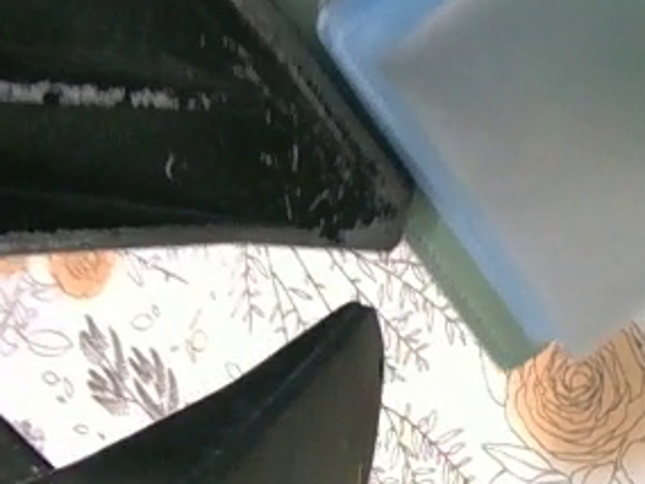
1. Which is nearer in depth, the surface at x=5, y=303 or the surface at x=584, y=391?
When the surface at x=5, y=303 and the surface at x=584, y=391 are compared by distance to the camera, the closer is the surface at x=584, y=391.
2. What's the camera's distance to the surface at x=559, y=207? Roughly is fine.
In this image, the depth of the surface at x=559, y=207 is roughly 17 cm.
3. How far does the camera sit from the surface at x=114, y=344? Roughly is fine.
The surface at x=114, y=344 lies at roughly 32 cm from the camera.
4. How much depth separates the surface at x=303, y=378 from the surface at x=498, y=182? Roughly is fine.
The distance from the camera to the surface at x=498, y=182 exceeds that to the surface at x=303, y=378 by 5 cm.
5. What depth would a depth sensor at the camera report for the surface at x=44, y=430? Roughly is fine.
The surface at x=44, y=430 is at a depth of 34 cm.
6. Taking depth into account, what's the distance between the surface at x=5, y=303 and the surface at x=584, y=391? Roughly is fine.
The straight-line distance between the surface at x=5, y=303 and the surface at x=584, y=391 is 21 cm.
